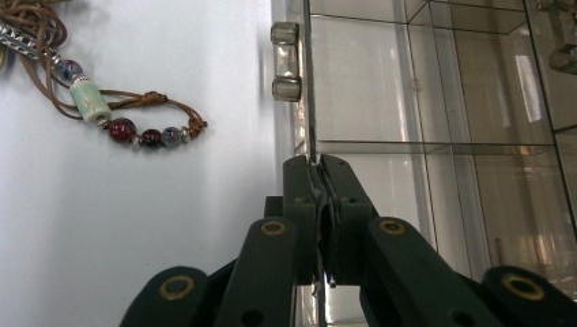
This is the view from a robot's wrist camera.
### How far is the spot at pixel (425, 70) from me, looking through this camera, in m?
Roughly 0.160 meters.

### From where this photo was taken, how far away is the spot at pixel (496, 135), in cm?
Roughly 16.1 centimeters.

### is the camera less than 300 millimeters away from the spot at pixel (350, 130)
Yes.

